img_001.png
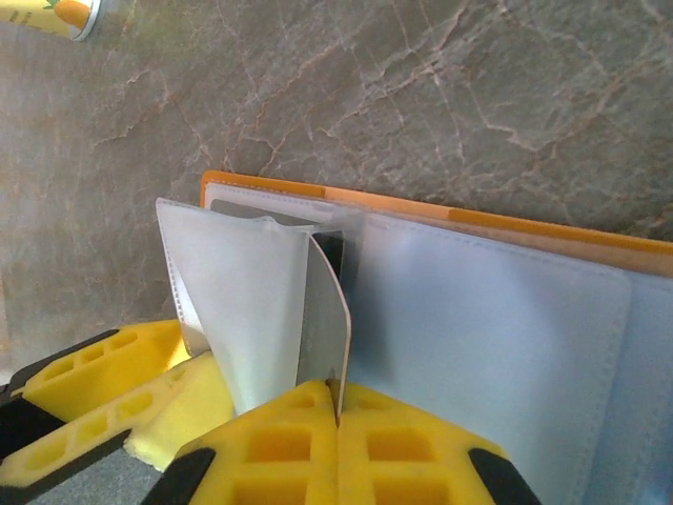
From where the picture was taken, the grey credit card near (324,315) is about 4.2 inches away.
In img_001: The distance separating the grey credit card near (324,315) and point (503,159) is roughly 2.2 inches.
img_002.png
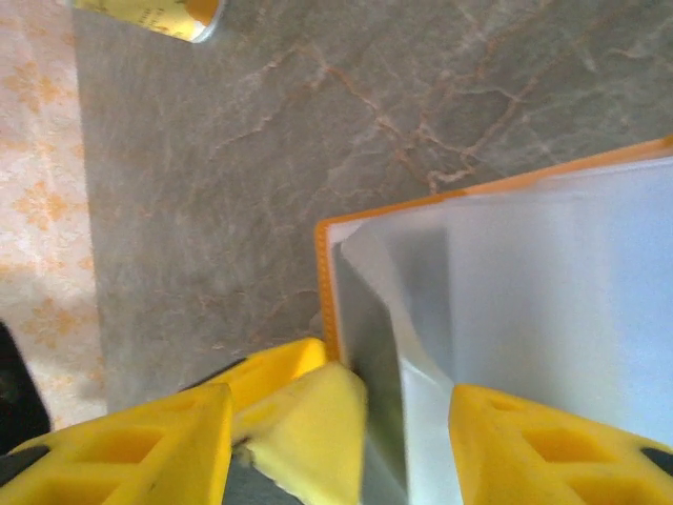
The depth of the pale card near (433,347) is 4.5 inches.
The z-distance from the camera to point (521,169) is 3.9 inches.
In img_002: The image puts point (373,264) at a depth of 5.1 inches.
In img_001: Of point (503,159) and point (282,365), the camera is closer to point (503,159).
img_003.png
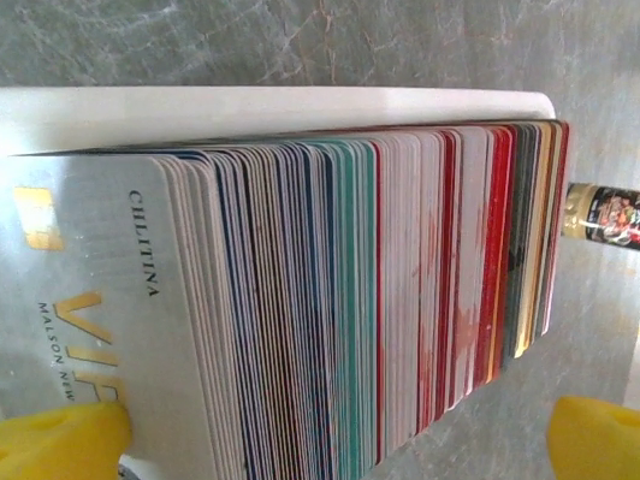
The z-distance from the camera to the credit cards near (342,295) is 4.0 inches.
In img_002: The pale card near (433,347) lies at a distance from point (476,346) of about 0.6 inches.
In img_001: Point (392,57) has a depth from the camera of 4.0 inches.
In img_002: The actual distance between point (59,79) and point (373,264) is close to 22.3 inches.
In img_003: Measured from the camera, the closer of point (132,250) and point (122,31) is point (132,250).
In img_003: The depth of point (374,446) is 4.7 inches.
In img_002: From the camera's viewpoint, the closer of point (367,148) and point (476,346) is point (476,346).
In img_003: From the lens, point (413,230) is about 4.5 inches away.
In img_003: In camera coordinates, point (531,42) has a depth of 9.1 inches.
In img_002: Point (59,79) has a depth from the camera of 20.0 inches.
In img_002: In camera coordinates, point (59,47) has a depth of 20.0 inches.
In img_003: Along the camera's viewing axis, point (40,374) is 3.8 inches out.
